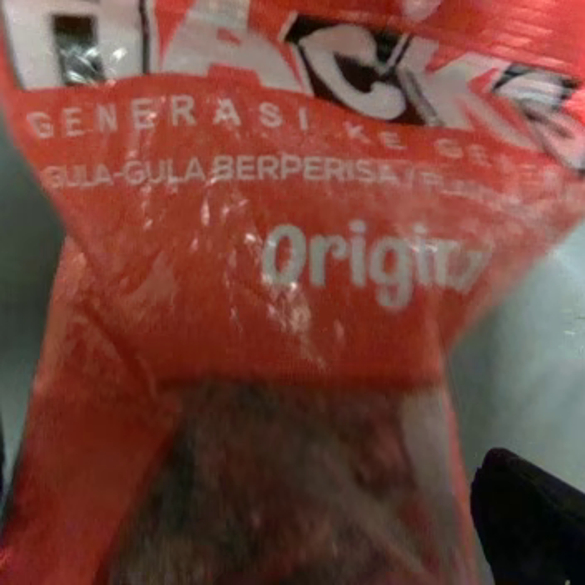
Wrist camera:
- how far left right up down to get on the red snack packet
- 1.6 cm to the right, 5.1 cm up
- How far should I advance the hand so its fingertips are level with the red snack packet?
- 2.3 cm
